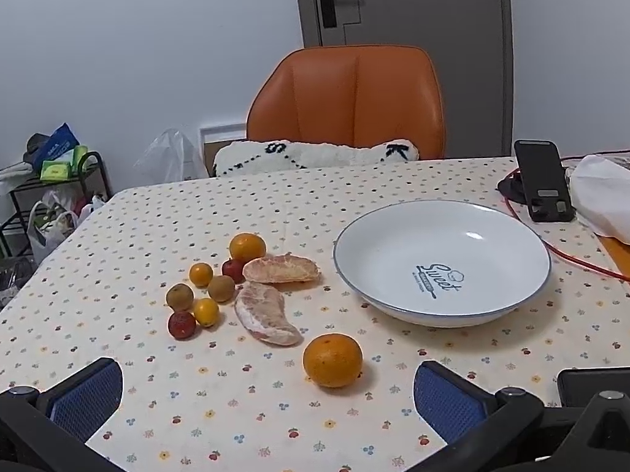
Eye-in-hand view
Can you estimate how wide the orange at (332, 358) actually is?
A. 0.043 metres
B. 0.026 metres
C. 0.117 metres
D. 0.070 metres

A

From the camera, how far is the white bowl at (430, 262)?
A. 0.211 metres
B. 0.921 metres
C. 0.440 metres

C

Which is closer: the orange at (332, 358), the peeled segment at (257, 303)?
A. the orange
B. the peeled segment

A

